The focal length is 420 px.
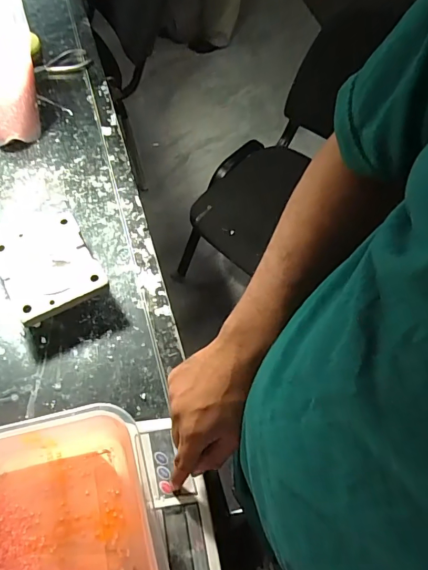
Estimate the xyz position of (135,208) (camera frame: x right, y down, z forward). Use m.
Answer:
(-0.122, -0.118, 0.636)

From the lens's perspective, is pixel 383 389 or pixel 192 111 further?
pixel 192 111

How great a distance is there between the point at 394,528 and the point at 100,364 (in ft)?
1.225

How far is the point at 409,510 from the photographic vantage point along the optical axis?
19.3 cm

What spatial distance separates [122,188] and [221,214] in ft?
1.599

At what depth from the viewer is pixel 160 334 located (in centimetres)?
53.5

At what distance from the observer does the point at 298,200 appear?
1.286 ft

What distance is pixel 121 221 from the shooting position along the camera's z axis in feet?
2.024

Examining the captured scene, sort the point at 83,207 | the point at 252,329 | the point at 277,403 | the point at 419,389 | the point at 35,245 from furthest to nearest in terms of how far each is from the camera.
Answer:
the point at 83,207 > the point at 35,245 > the point at 252,329 > the point at 277,403 > the point at 419,389

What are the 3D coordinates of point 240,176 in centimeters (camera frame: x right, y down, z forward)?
(6.7, -30.6, 120.5)

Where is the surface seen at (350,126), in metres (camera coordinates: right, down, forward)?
(0.107, -0.127, 0.356)

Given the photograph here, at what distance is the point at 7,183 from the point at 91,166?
0.442ft

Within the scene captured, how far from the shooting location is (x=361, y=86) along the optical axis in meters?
0.343

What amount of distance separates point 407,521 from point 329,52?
1.240m

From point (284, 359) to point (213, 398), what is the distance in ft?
0.334

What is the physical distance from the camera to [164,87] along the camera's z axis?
1.917m

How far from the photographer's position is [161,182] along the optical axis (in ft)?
5.844

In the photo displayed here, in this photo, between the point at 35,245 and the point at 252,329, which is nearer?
the point at 252,329

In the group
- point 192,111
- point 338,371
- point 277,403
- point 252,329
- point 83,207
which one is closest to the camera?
point 338,371

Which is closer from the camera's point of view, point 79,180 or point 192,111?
point 79,180

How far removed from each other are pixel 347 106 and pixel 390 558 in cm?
31.0

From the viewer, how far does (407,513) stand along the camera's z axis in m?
0.194

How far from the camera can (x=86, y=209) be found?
2.016 ft
